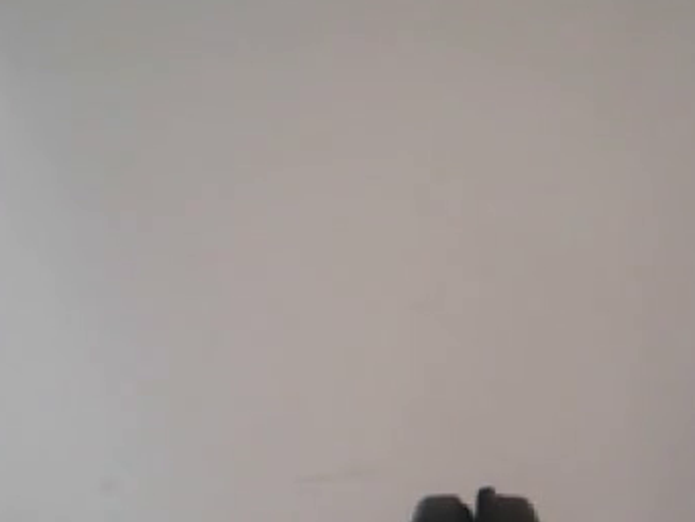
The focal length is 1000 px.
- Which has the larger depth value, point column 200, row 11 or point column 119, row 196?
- Point column 200, row 11
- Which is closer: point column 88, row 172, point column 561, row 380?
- Point column 561, row 380
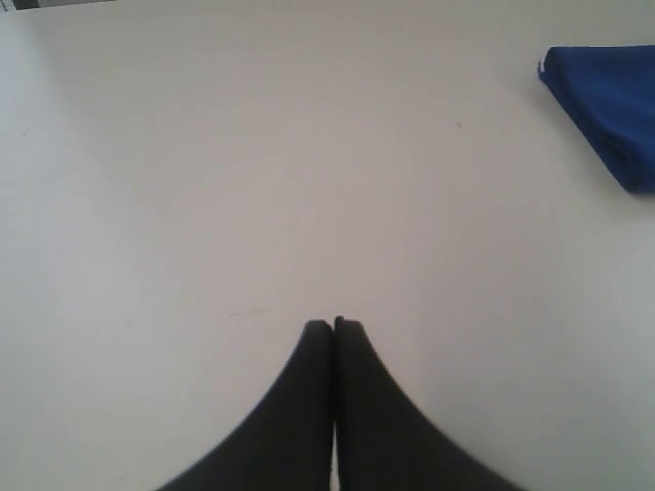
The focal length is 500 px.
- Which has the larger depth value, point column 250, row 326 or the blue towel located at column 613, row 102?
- The blue towel located at column 613, row 102
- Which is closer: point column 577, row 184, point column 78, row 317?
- Point column 78, row 317
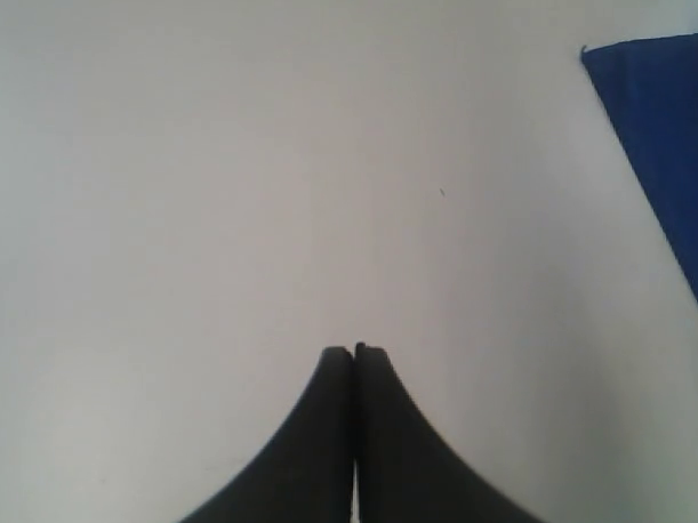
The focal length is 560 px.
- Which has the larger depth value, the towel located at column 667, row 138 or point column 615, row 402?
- The towel located at column 667, row 138
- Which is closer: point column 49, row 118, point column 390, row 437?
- Point column 390, row 437
